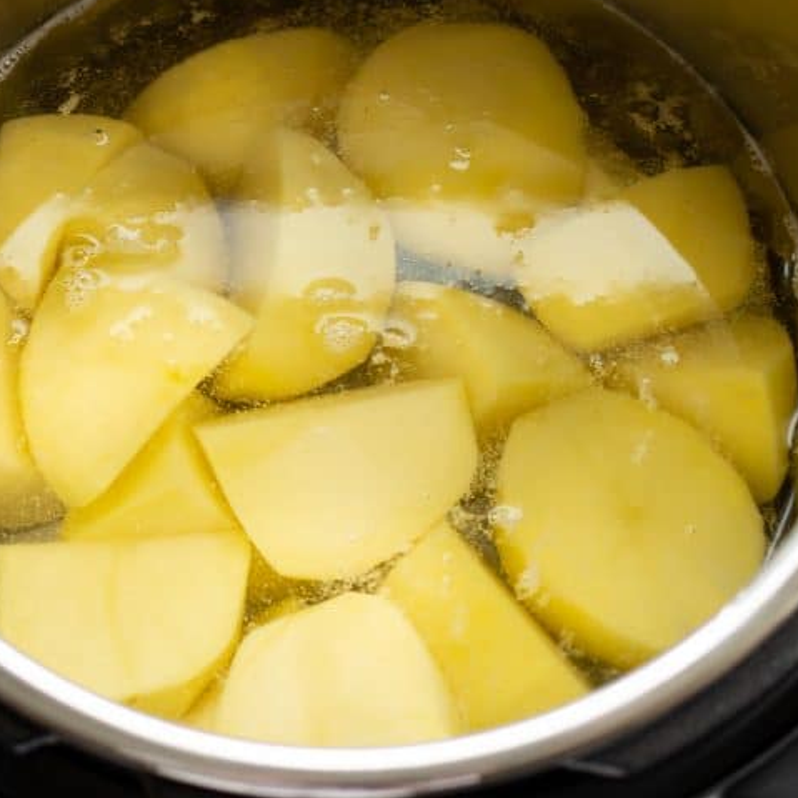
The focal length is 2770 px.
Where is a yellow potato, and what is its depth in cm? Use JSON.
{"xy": [344, 475], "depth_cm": 72.1}
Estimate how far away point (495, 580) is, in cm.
70.3
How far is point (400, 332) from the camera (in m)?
0.747
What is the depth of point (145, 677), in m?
0.679
